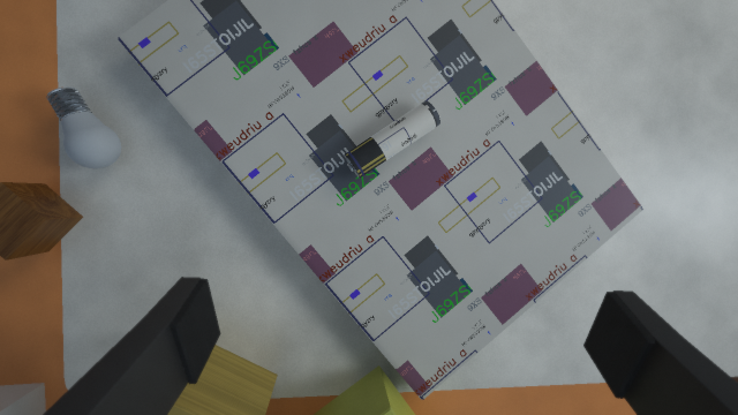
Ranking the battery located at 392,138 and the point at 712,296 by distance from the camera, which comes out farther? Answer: point at 712,296
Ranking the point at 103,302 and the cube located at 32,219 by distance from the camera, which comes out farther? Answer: point at 103,302
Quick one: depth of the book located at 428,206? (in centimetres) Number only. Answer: 19.4
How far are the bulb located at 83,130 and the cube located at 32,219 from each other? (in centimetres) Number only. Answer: 4.7
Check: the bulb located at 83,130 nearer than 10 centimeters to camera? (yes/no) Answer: no
